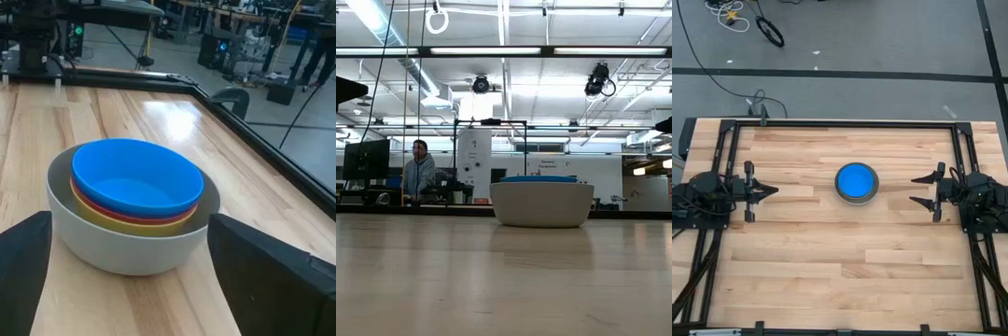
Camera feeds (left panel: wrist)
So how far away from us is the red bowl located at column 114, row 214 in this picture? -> 24.9 centimeters
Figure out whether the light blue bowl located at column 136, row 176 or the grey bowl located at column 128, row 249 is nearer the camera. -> the grey bowl
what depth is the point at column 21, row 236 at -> 7.8 centimeters
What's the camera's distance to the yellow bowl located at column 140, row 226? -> 24.9 centimeters
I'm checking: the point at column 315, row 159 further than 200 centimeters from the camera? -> yes
